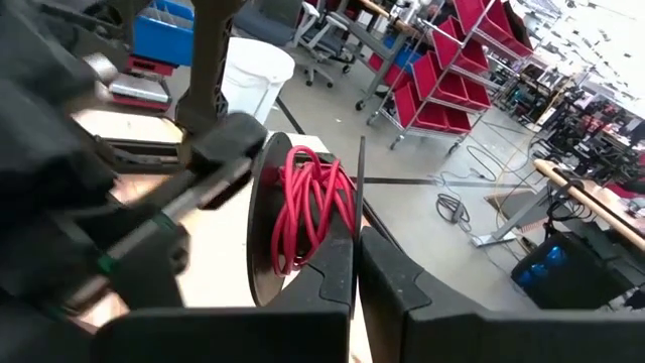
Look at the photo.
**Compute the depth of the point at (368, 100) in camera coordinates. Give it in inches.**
147.2

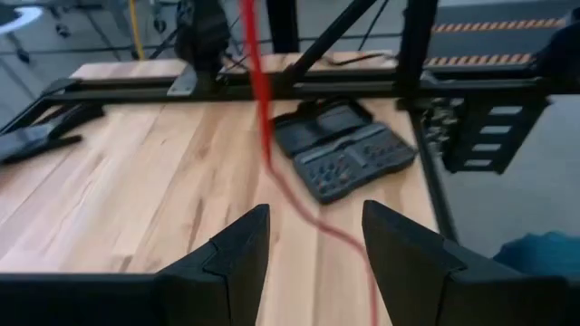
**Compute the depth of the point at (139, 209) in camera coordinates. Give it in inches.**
16.1

